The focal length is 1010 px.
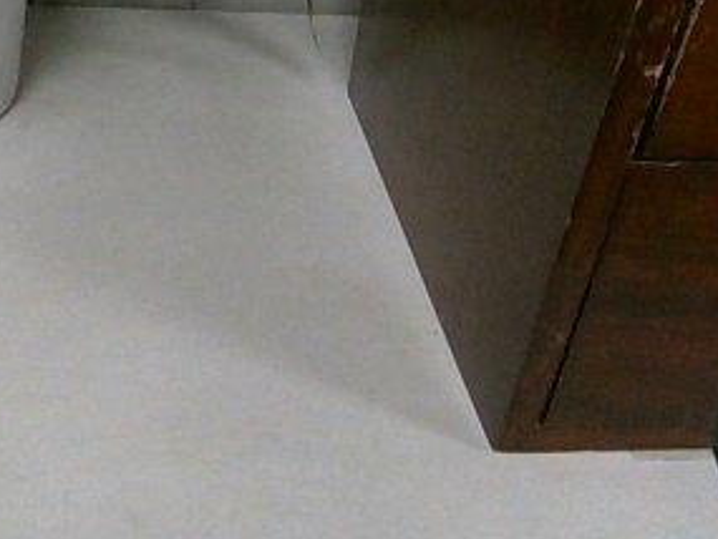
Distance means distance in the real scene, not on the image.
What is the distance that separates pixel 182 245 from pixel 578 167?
189mm

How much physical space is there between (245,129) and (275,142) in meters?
0.018

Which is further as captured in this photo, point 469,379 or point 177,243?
point 177,243

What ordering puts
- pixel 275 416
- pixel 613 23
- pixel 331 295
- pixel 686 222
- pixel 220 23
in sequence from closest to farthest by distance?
pixel 613 23
pixel 686 222
pixel 275 416
pixel 331 295
pixel 220 23

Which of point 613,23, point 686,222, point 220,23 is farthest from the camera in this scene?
point 220,23

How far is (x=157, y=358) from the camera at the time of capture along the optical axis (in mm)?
358

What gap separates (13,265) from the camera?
0.387m

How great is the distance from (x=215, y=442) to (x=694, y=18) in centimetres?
18.9

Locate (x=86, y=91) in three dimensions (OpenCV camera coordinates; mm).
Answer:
(-141, -92, 506)

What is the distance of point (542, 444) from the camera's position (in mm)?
346

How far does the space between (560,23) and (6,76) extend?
283 mm

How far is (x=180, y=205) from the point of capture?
0.437 meters

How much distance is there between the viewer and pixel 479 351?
356mm

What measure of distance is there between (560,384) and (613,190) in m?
0.072

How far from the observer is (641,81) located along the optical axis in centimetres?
26.2

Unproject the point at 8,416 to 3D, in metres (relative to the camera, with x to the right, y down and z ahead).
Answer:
(-0.116, 0.049, 0.322)

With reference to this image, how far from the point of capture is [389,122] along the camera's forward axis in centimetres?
46.5

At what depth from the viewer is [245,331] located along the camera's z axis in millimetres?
377

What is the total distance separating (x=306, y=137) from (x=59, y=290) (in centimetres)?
16.9

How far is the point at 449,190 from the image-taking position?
1.262 feet

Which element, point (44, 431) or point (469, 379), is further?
point (469, 379)

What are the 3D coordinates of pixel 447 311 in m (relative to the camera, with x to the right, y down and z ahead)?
(0.032, 0.015, 0.388)

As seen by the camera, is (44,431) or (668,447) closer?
(44,431)
